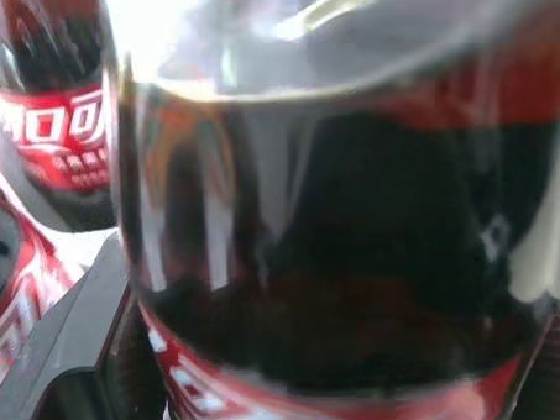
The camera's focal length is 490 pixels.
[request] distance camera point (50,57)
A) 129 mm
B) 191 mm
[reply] A)
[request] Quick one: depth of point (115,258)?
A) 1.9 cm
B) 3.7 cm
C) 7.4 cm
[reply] C)
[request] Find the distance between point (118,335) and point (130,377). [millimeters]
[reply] 7 mm
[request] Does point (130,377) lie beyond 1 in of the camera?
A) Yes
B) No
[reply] A)
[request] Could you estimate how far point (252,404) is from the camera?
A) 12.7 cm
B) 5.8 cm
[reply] B)
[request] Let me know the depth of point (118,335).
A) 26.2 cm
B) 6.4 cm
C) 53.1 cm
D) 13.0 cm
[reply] B)
